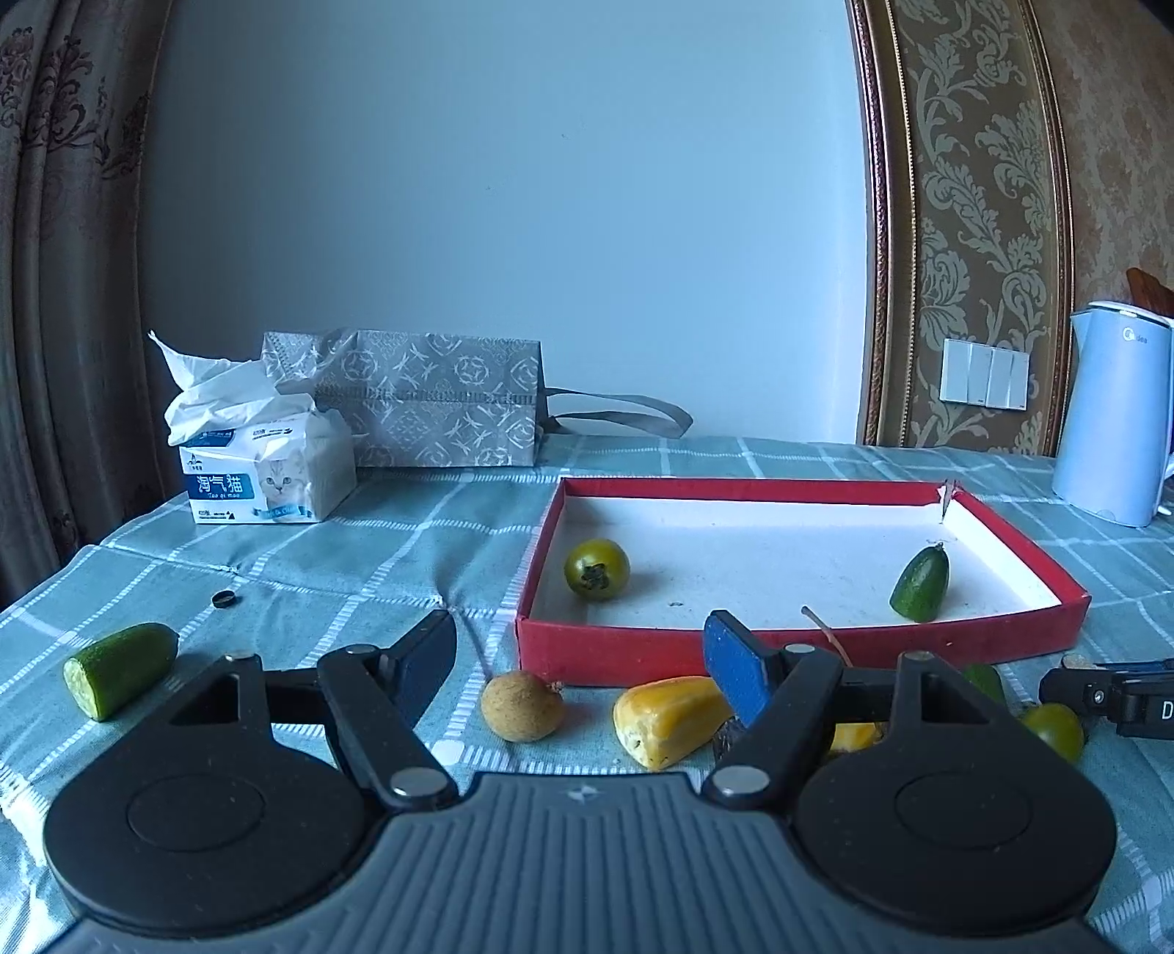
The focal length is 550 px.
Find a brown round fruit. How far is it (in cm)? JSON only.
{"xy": [519, 707], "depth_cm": 19.3}
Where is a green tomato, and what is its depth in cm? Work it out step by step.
Position in the image: (596, 568)
Edges: (564, 569), (629, 569)
Size in the image = 629 - 564 = 65 px
Actual size: about 3.4 cm
Distance from the camera = focal length * actual size / size in the image = 550 * 3.4 / 65 = 28.8 cm
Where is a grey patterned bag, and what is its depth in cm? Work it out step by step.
Position in the image: (417, 398)
Edges: (476, 337), (476, 465)
Size in the image = 465 - 337 = 128 px
Actual size: about 11.7 cm
Distance from the camera = focal length * actual size / size in the image = 550 * 11.7 / 128 = 50.3 cm
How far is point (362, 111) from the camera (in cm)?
66.5
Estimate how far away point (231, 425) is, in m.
0.376
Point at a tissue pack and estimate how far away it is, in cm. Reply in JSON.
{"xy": [275, 472], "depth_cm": 37.1}
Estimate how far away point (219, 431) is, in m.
0.378
